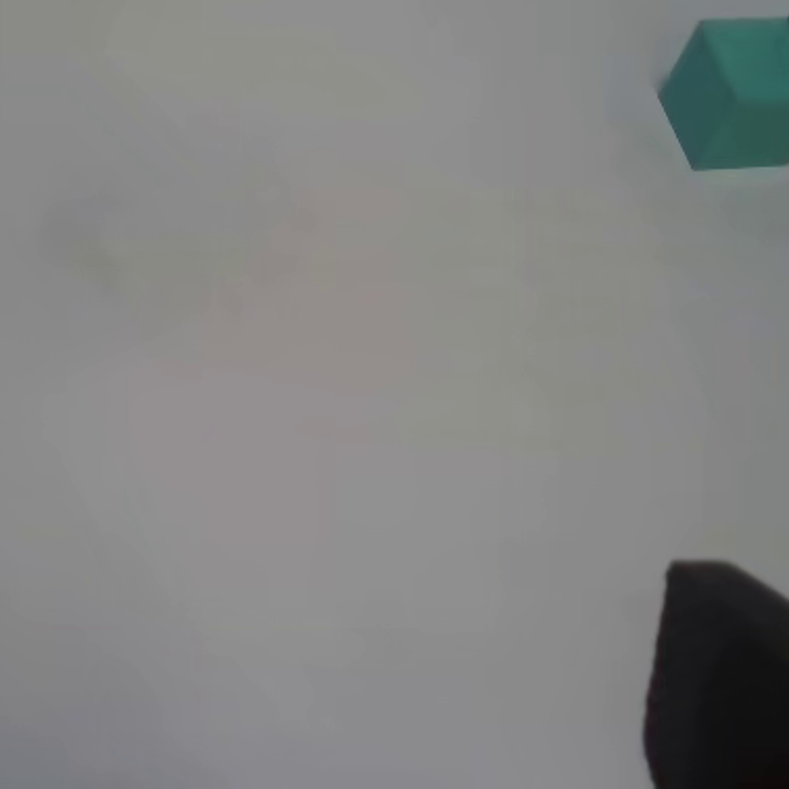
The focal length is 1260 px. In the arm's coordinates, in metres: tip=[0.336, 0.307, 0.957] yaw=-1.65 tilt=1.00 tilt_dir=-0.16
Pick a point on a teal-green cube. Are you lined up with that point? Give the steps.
Teal-green cube: at (748, 99)
Going straight down, the gripper lands: below the picture
Gap right in the picture ~ 0.214 m
Gap up in the picture ~ 0.264 m
Picture right, in the arm's axes = (cos(yaw), sin(yaw)) = (cos(-1.65), sin(-1.65)) = (-0.079, -0.997)
Picture up, in the arm's axes = (-sin(yaw), cos(yaw)) = (0.997, -0.079)
Move = gap right * picture right + gap up * picture up = 0.214 * (-0.079, -0.997) + 0.264 * (0.997, -0.079) = (0.246, -0.234) m
Target = tip + move = (0.336, 0.307) + (0.246, -0.234) = (0.582, 0.073) m
Distance to move = sqrt(0.246**2 + (-0.234)**2) = 0.340 m
Lined up (within 0.02 m)? 0.340 >= 0.02, so no
